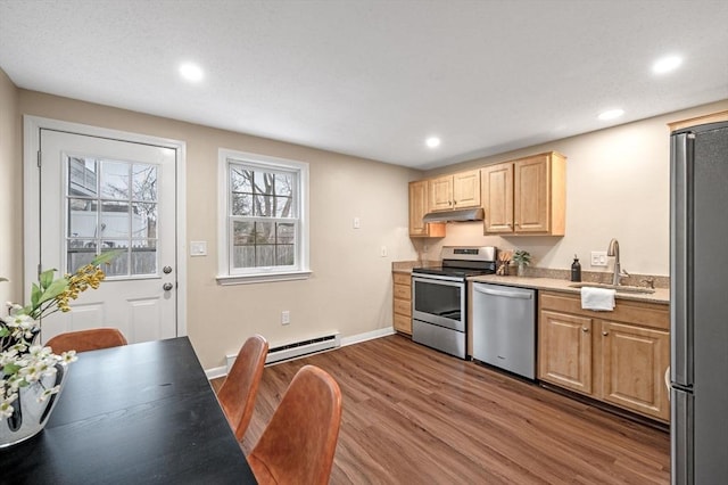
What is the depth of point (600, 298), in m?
2.428
